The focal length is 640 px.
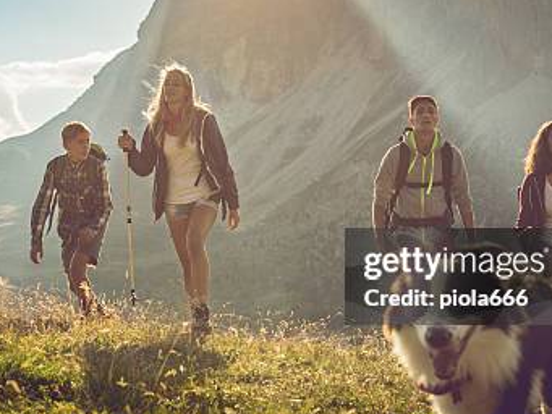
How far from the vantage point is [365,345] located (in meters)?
9.59

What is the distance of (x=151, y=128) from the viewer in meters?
8.70

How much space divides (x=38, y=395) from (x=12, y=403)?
0.42 m

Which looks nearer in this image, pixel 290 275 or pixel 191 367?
pixel 191 367

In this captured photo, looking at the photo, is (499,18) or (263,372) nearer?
(263,372)

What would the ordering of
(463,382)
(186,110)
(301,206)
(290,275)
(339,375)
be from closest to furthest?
(463,382), (339,375), (186,110), (290,275), (301,206)

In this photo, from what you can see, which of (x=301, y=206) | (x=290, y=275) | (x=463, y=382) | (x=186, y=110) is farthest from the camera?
(x=301, y=206)

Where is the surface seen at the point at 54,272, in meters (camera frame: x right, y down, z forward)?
(-24.59, 7.23, 70.73)

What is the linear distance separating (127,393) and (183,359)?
56.5 inches

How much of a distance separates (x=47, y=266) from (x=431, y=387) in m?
78.3

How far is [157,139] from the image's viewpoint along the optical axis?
8615 mm

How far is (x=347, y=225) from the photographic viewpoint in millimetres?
55498

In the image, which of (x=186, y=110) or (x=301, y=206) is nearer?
(x=186, y=110)

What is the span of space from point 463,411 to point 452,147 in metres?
3.76

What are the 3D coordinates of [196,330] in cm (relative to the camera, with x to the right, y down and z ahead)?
(-100, 154, 809)

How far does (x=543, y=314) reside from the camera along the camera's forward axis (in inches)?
171

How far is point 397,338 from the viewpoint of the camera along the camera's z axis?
426 centimetres

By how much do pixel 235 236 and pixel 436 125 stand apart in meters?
59.1

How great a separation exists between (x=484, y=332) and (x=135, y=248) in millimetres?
69448

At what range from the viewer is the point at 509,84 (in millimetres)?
67384

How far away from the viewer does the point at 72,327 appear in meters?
7.65

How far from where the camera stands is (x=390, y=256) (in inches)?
270

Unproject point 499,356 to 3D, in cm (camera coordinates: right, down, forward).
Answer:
(133, 89, 392)
